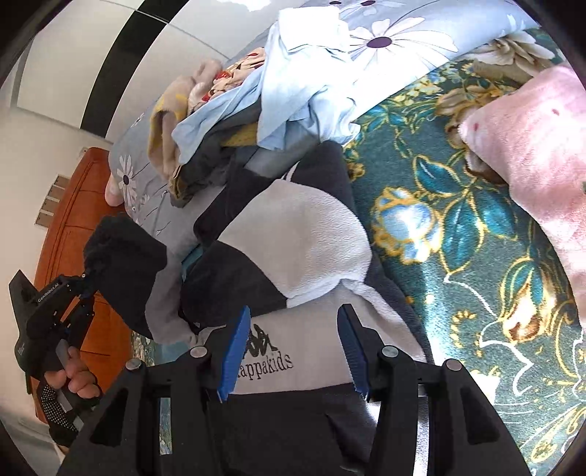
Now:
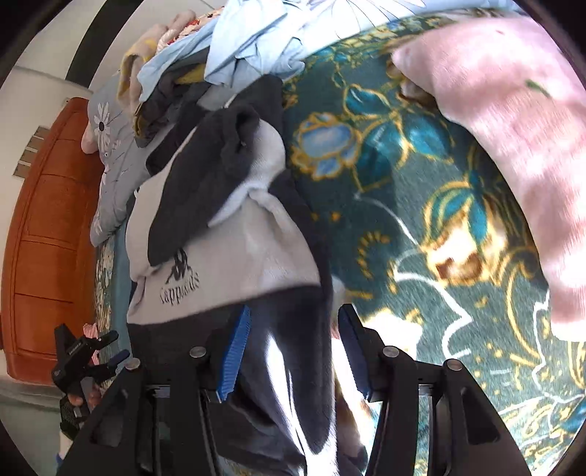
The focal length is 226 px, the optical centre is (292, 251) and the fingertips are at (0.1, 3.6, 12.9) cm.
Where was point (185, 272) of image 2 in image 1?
[267, 350]
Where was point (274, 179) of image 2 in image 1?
[367, 269]
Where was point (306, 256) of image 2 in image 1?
[410, 340]
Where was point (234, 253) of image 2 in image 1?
[332, 339]
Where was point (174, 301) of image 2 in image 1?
[254, 376]
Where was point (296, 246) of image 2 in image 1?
[400, 333]
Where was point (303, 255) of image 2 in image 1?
[408, 340]
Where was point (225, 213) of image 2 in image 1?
[310, 295]
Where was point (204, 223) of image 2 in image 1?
[282, 301]
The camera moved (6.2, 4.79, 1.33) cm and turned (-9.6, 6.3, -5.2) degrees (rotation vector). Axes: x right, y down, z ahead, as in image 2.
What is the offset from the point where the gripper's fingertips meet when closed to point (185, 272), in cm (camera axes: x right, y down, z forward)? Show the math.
Match in image 1: (267, 350)
Lens distortion: too large to triangulate
Depth by eye ≈ 25.4 cm
Right of the camera ≈ -13.1 cm
Down from the camera ≈ 2.6 cm
From the fingertips = (right, down, depth) − fingertips = (-13.1, 2.6, 25.4) − (0.1, 3.6, 12.9) = (-13.2, -1.0, 12.5) cm
Between the fingers? no
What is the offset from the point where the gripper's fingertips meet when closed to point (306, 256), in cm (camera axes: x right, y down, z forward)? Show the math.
Match in image 1: (410, 340)
Lens distortion: too large to triangulate
Depth by eye ≈ 15.8 cm
Right of the camera = (x − centre x) × depth ÷ focal length = (306 − 292) × 15.8 ÷ 226 = 1.0 cm
Down from the camera = (y − centre y) × depth ÷ focal length = (256 − 251) × 15.8 ÷ 226 = 0.3 cm
From the fingertips = (right, down, depth) − fingertips = (1.0, 0.3, 15.8) − (0.1, 3.6, 12.9) = (0.9, -3.3, 2.9) cm
Between the fingers? no
